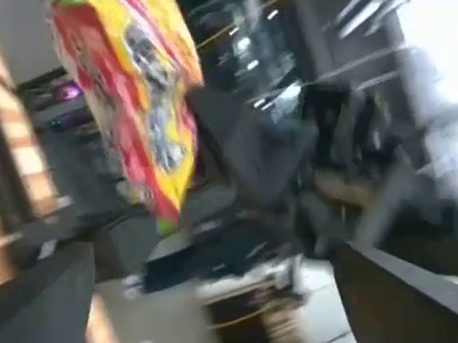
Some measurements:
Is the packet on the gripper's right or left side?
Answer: Left
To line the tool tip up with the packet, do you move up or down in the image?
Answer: Up
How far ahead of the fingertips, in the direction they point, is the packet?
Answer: 12.8cm
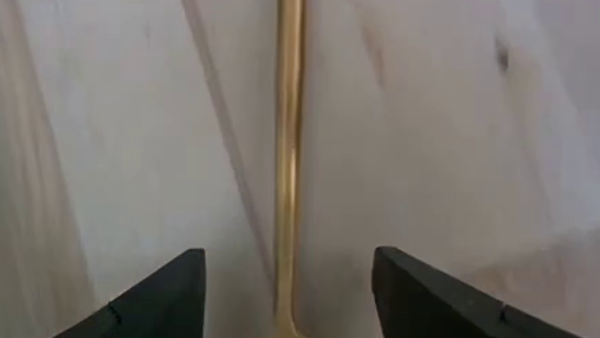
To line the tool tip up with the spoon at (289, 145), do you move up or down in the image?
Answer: Up
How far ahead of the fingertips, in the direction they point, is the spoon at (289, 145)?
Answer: 2.0cm
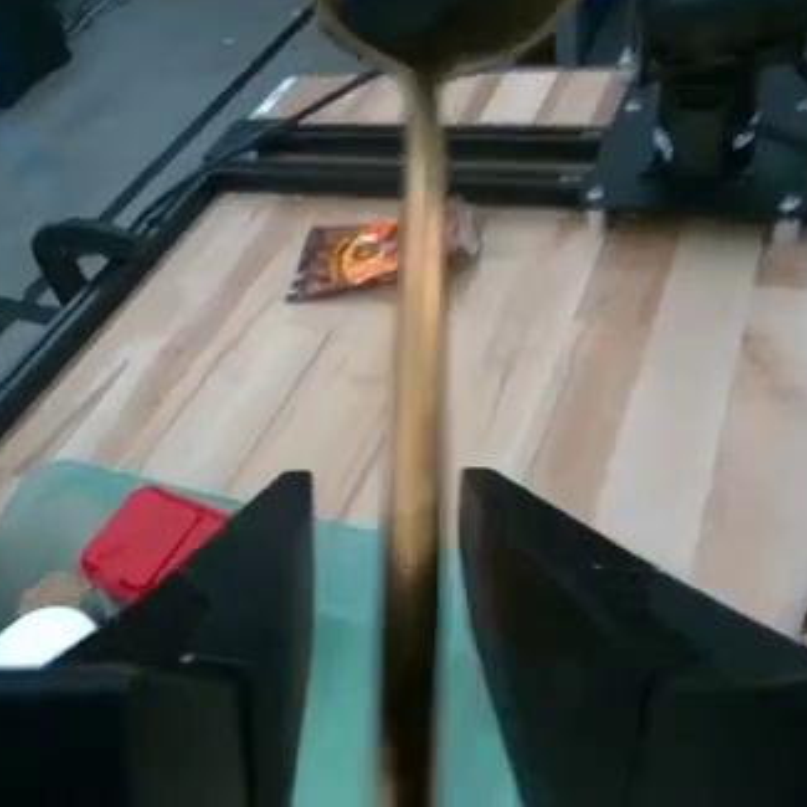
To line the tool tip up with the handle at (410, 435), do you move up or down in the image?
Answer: Up
